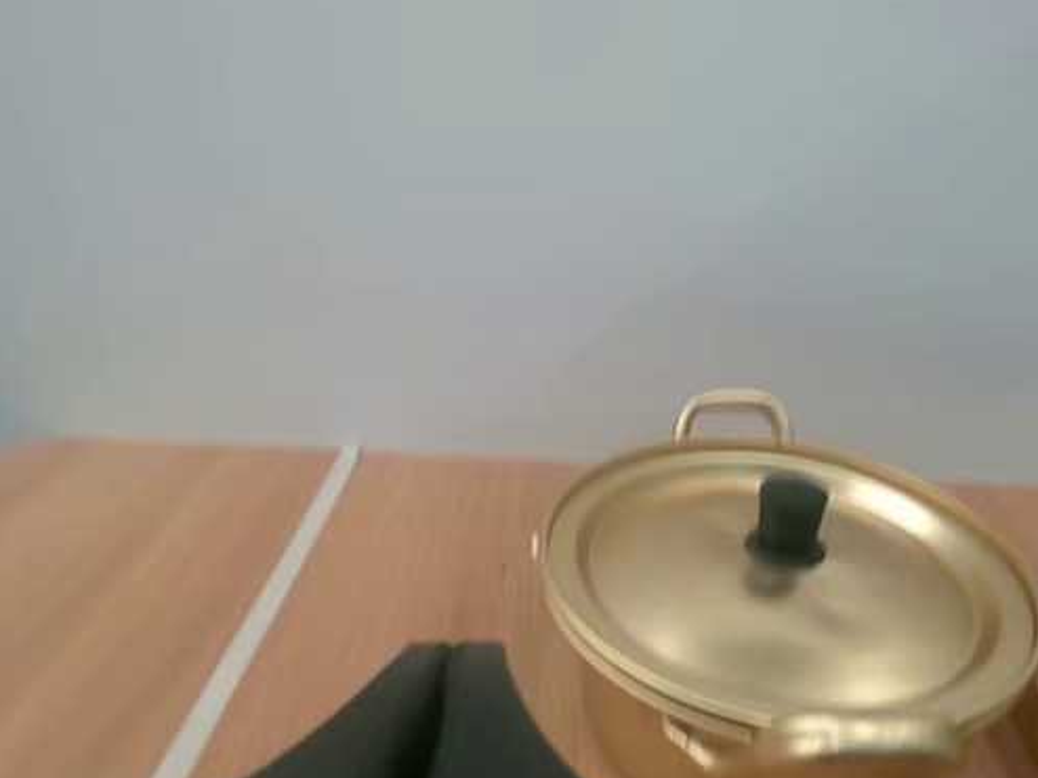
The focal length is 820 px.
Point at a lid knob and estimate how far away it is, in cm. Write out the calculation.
Position in the image: (784, 539)
Edge pixels: (785, 566), (788, 476)
Size in the image = sqrt((788 - 785)^2 + (566 - 476)^2) = 90 px
Physical size ≈ 3.3 cm
Distance from the camera = focal length * physical size / size in the image = 820 * 3.3 / 90 = 30.1 cm
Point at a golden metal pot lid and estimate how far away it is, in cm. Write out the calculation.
Position in the image: (845, 589)
Edge pixels: (583, 477), (997, 709)
Size in the image = sqrt((997 - 583)^2 + (709 - 477)^2) = 475 px
Physical size ≈ 16.9 cm
Distance from the camera = focal length * physical size / size in the image = 820 * 16.9 / 475 = 29.2 cm
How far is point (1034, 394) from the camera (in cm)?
46.0
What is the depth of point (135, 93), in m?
0.41
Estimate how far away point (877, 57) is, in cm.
38.4
